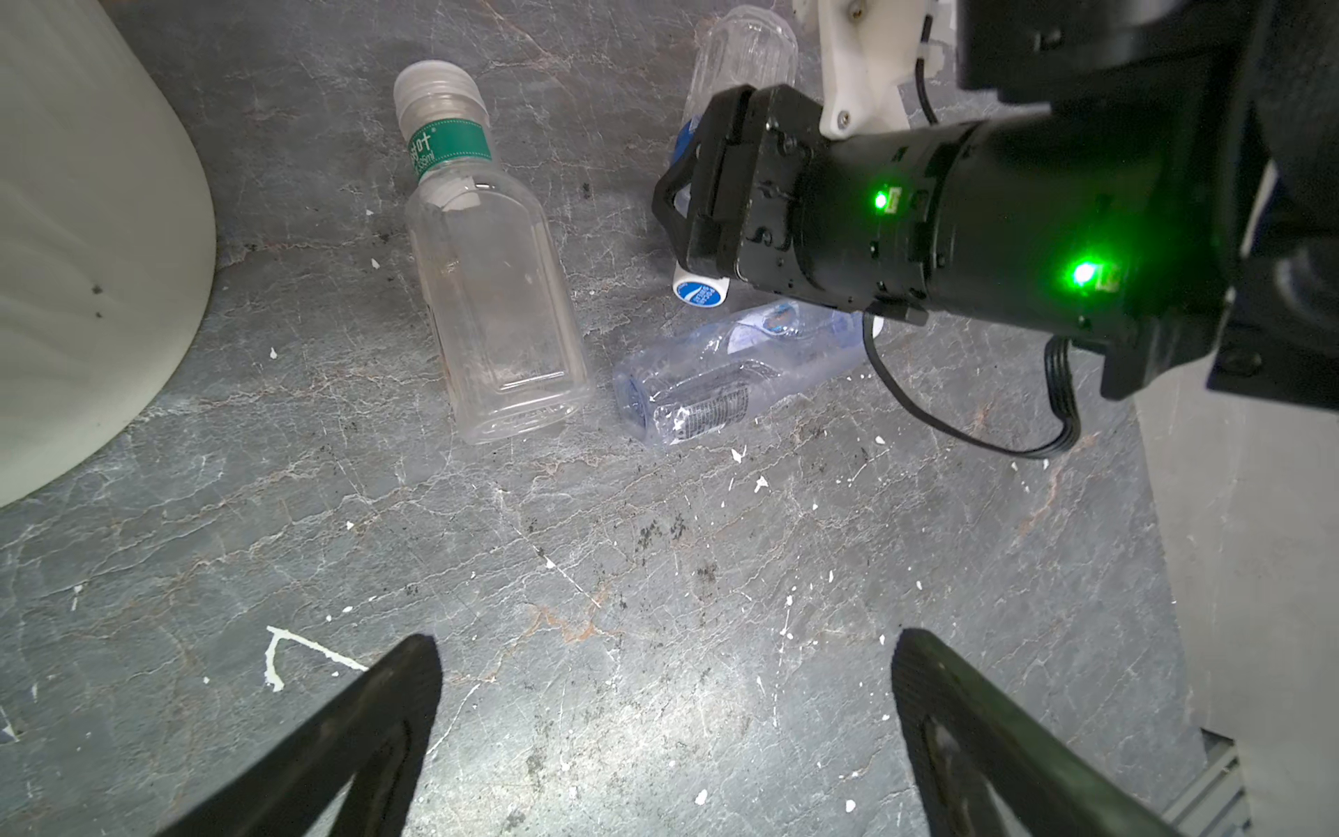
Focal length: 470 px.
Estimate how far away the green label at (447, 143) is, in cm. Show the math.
Actual span ≈ 3.3 cm
Edge pixels: (411, 153), (484, 134)
Span in the image = sqrt((484 - 411)^2 + (153 - 134)^2) = 75 px
Depth = focal length * actual span / span in the image = 470 * 3.3 / 75 = 20.7 cm
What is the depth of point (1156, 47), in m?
0.094
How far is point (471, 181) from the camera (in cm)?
20.2
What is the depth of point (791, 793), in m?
0.288
